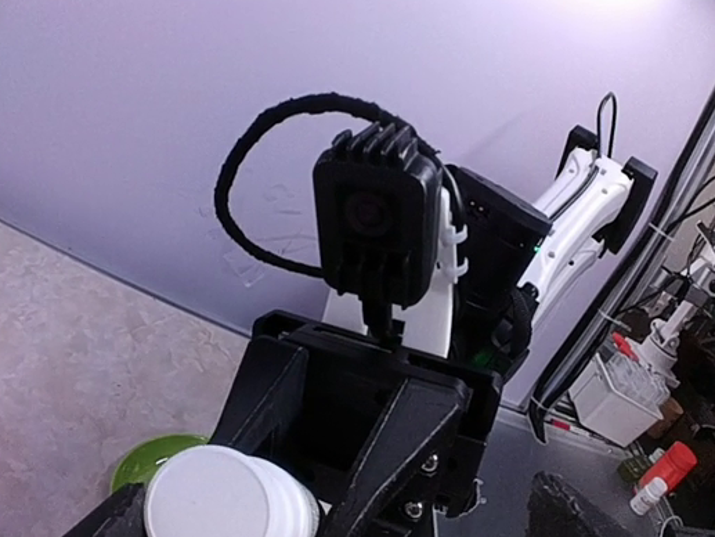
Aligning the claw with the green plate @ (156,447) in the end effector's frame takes 158 millimetres to the left and 230 millimetres down.
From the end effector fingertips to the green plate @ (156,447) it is 357 millimetres.
